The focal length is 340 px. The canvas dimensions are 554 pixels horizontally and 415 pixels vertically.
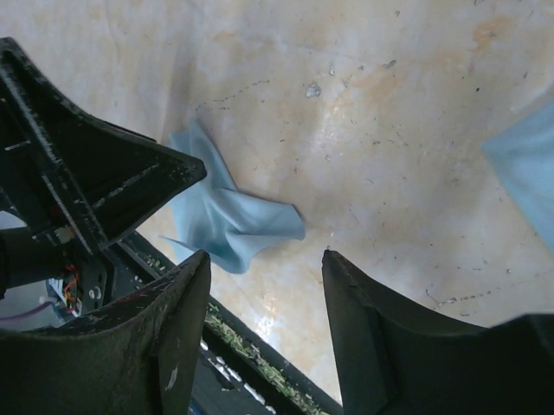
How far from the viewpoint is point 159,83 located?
268 mm

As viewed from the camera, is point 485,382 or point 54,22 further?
point 54,22

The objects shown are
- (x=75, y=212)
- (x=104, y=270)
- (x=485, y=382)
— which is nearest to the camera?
(x=485, y=382)

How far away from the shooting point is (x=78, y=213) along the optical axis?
0.163 metres

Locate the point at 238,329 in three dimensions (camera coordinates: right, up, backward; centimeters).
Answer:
(-3.1, -9.6, -27.1)

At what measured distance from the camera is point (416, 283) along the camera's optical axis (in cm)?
16.8

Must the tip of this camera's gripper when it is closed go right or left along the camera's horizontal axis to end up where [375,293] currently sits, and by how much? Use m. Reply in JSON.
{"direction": "right", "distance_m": 0.031}

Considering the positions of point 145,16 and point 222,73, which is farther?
point 145,16

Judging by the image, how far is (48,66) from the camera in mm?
380

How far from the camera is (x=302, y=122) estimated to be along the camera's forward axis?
0.643ft

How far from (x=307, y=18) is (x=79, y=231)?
0.165 m

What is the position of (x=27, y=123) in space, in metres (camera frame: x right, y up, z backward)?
(-0.106, 0.037, -0.143)

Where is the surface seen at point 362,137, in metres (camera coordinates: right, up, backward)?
(0.044, 0.038, -0.176)

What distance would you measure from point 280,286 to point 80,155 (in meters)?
0.137

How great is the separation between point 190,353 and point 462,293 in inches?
4.89

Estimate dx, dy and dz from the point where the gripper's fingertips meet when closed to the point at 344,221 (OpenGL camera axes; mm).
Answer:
(41, 14, -39)

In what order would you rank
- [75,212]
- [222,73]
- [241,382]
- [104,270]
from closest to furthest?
[75,212] → [222,73] → [241,382] → [104,270]

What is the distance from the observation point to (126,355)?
0.198 feet

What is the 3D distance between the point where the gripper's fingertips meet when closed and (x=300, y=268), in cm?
6.5

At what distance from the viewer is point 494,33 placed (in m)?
0.138

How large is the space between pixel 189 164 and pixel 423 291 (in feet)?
0.499

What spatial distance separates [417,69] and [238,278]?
170 mm

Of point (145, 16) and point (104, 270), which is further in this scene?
point (104, 270)

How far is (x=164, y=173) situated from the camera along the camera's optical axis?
0.202 m

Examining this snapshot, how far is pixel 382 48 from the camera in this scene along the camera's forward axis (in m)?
0.165

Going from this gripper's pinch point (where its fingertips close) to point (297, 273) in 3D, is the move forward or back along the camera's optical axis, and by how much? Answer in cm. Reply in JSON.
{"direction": "forward", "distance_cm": 6.2}

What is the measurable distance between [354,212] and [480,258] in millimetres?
63
